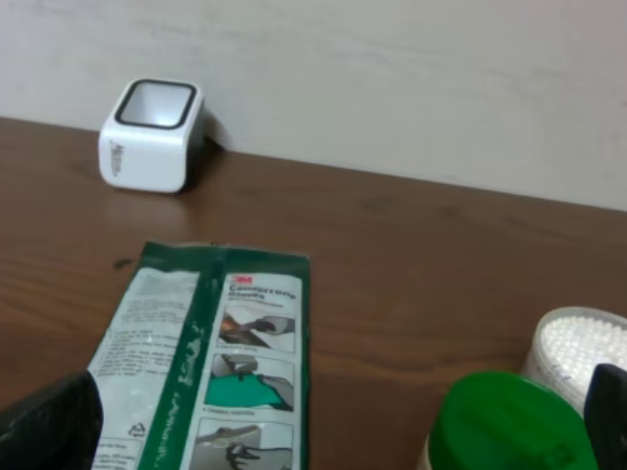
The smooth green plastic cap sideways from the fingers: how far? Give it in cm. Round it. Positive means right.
7

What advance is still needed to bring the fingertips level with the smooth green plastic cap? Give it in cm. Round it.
7

